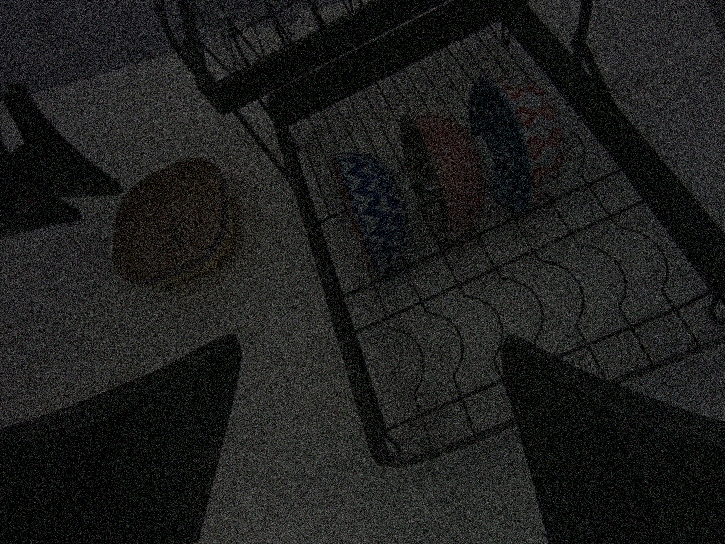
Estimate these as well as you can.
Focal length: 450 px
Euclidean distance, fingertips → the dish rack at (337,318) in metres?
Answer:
Roughly 0.237 m
